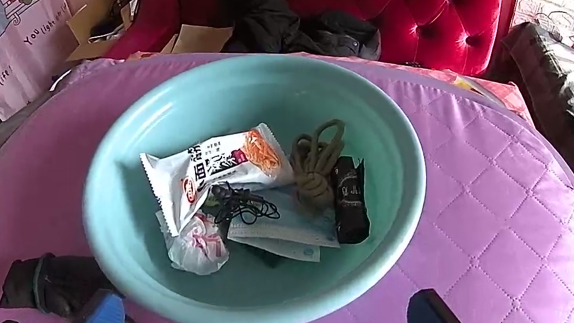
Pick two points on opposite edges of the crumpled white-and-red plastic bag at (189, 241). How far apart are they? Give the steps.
True span ≈ 4.5 cm
Edges: (167, 248), (219, 232)
Apparent span = √((219 − 167)² + (248 − 232)²) = 54 px
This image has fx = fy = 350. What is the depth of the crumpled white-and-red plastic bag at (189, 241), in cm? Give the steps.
Depth = focal length × true span ÷ apparent span = 350 × 4.5 ÷ 54 = 29.2 cm
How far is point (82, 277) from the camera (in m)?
0.276
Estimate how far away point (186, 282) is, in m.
0.284
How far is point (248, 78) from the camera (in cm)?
34.5
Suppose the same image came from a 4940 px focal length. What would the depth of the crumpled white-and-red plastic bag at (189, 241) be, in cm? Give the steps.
Depth = focal length × true span ÷ apparent span = 4940 × 4.5 ÷ 54 = 411.7 cm
